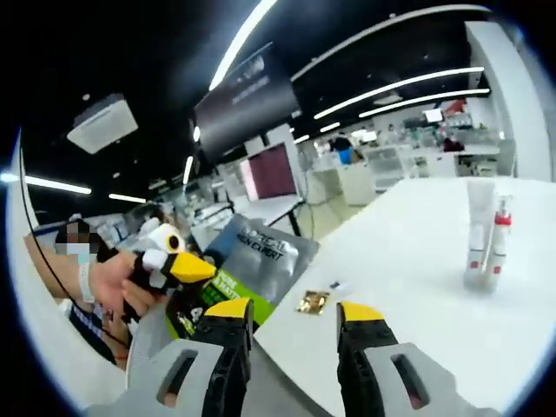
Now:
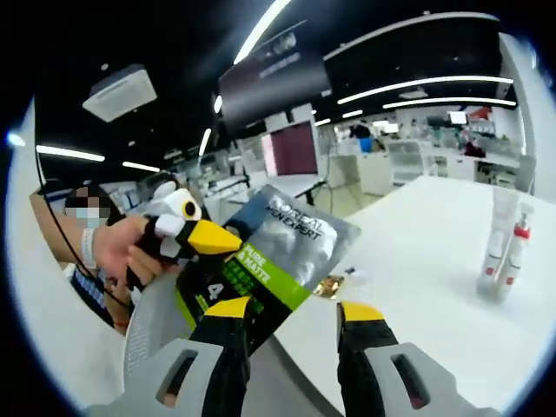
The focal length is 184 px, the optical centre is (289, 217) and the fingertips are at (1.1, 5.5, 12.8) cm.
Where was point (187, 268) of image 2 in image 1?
[174, 296]
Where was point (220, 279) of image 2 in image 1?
[200, 303]
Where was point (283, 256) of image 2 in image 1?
[251, 278]
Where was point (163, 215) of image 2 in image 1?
[149, 250]
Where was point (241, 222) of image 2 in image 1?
[215, 251]
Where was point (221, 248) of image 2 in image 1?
[199, 276]
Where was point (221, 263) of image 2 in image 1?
[200, 289]
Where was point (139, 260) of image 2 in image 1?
[133, 292]
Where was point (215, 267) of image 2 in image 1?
[195, 293]
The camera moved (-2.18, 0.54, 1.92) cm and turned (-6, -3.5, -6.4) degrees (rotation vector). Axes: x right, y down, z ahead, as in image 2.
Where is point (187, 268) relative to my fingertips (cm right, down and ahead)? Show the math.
In image 1: (174, 296)
Lens distortion: too large to triangulate
Estimated depth ≈ 17.6 cm
Right of the camera ≈ -11.4 cm
Down from the camera ≈ 5.6 cm
From the fingertips = (right, down, depth) - fingertips = (-11.4, 5.6, 17.6) - (1.1, 5.5, 12.8) = (-12.5, 0.1, 4.8) cm
Would the fingertips close on that exact spot? no
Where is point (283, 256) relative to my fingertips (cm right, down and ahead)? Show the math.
In image 1: (251, 278)
Lens distortion: too large to triangulate
Estimated depth ≈ 14.5 cm
Right of the camera = (x - centre x) * depth / focal length = (283 - 289) * 14.5 / 184 = -0.5 cm
Down from the camera = (y - centre y) * depth / focal length = (256 - 217) * 14.5 / 184 = 3.1 cm
From the fingertips = (right, down, depth) - fingertips = (-0.5, 3.1, 14.5) - (1.1, 5.5, 12.8) = (-1.6, -2.4, 1.7) cm
Would the fingertips close on that exact spot? no
